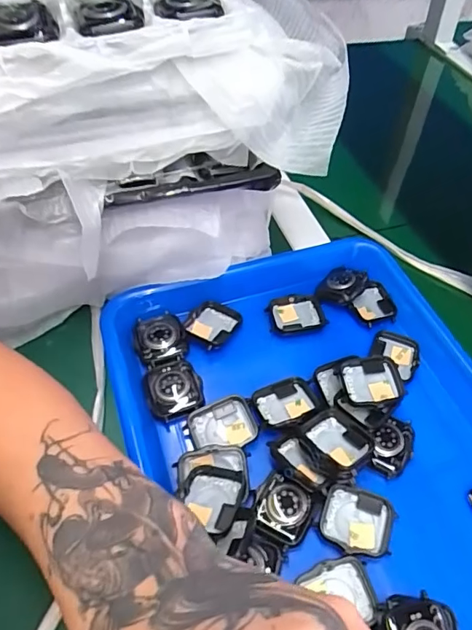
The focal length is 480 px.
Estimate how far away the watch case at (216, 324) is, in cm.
38.7
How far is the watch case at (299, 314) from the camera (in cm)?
39.9
